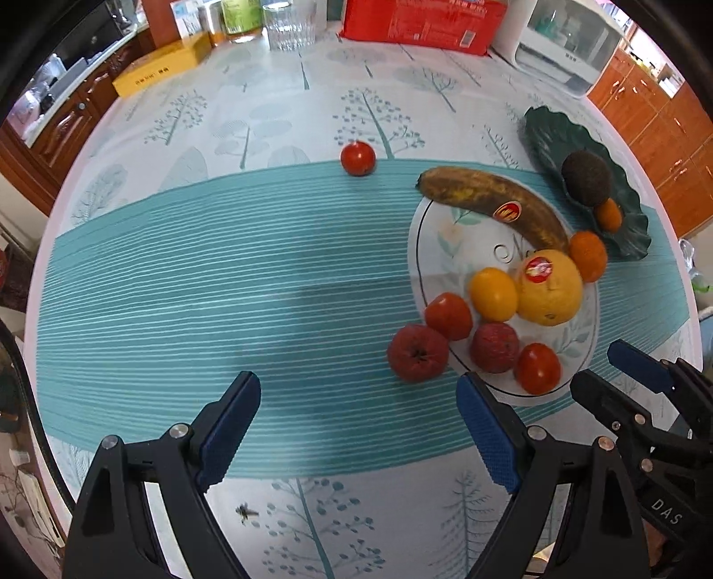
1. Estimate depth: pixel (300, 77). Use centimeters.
25.0 cm
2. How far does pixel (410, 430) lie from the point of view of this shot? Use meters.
0.153 m
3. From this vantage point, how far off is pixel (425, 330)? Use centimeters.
14.5 cm
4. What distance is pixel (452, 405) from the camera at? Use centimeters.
15.9 cm
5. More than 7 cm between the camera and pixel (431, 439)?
yes
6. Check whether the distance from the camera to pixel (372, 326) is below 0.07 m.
no
